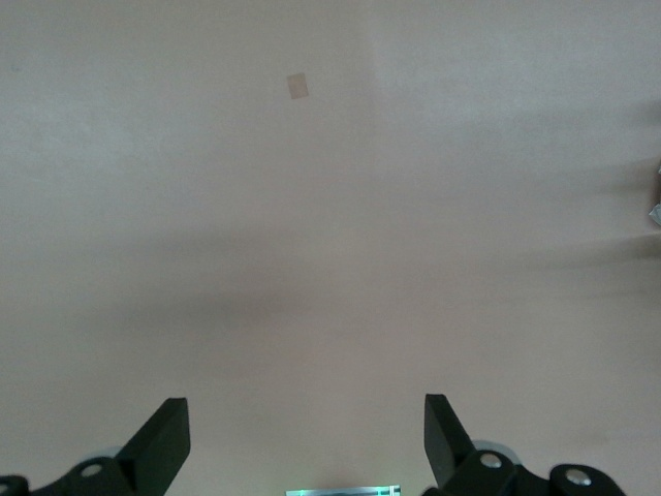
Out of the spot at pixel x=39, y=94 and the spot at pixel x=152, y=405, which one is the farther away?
spot at pixel x=152, y=405
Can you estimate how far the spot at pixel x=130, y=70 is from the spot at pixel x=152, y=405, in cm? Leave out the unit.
49.3
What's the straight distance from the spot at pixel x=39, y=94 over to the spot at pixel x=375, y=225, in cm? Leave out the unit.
47.7
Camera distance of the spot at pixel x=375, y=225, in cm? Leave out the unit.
55.6
